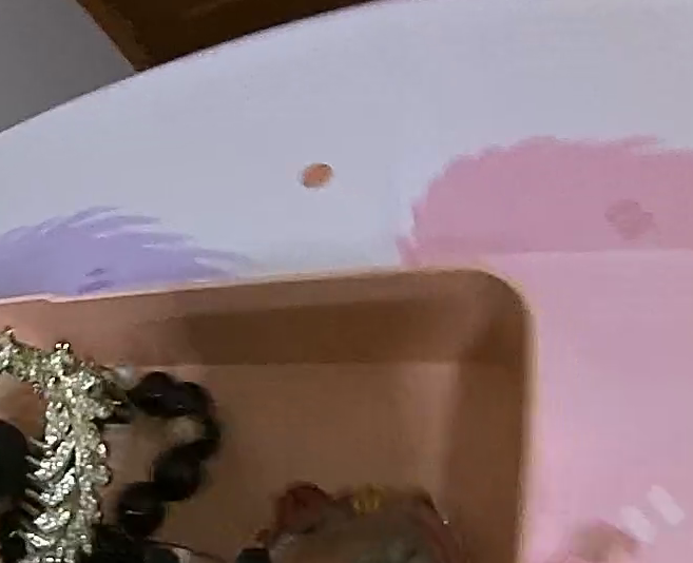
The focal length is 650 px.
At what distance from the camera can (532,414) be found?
4.78 inches

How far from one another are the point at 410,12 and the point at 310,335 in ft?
0.597

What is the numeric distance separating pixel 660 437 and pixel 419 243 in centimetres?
9.8

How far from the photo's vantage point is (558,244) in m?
0.196

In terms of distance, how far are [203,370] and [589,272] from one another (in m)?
0.128

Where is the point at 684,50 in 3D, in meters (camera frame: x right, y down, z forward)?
(0.139, -0.097, 0.224)

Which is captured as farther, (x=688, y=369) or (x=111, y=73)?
(x=111, y=73)

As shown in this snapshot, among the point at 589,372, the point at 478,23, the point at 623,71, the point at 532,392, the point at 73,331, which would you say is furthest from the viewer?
the point at 478,23

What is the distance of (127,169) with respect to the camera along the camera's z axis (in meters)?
0.295

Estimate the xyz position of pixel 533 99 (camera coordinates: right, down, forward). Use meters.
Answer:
(0.073, -0.070, 0.233)

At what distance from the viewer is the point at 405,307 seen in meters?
0.162

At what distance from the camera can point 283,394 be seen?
0.637 feet

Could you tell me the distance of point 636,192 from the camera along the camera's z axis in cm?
19.7

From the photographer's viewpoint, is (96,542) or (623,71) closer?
(96,542)

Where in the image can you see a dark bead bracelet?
(169, 473)

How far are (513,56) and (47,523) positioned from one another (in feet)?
0.777

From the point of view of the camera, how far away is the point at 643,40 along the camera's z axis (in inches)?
9.19

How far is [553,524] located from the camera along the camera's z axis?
0.150 metres
